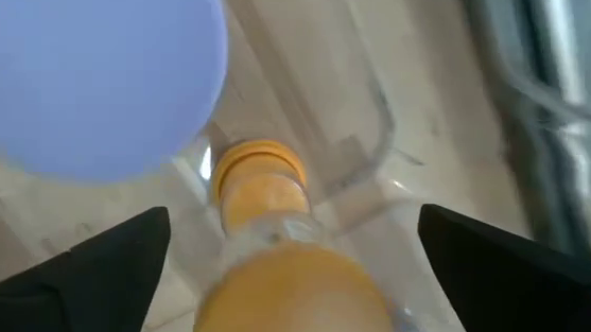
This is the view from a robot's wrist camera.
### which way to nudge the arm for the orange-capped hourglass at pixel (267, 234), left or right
left

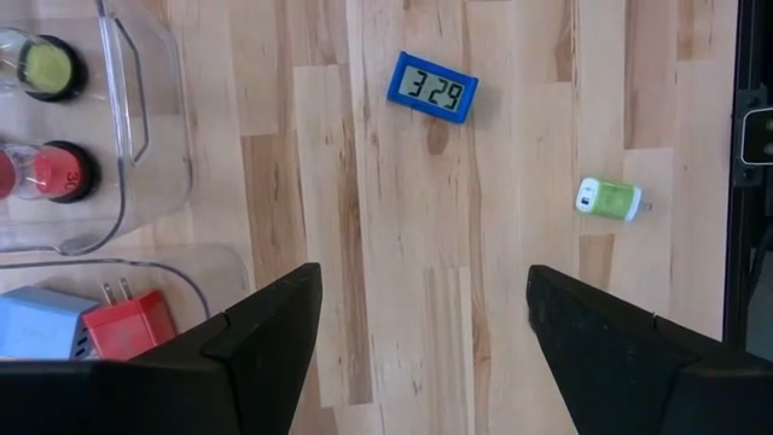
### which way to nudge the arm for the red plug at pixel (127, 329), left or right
left

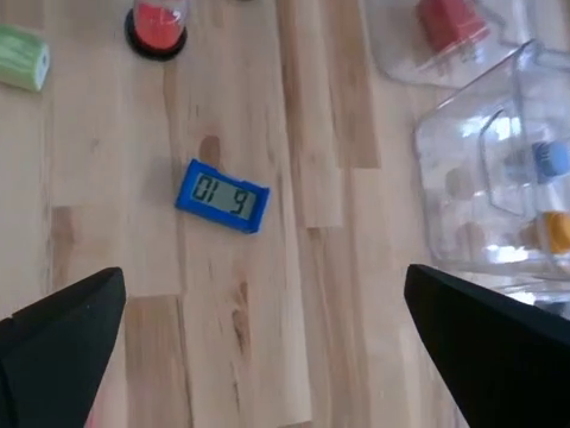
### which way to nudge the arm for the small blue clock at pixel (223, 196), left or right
left

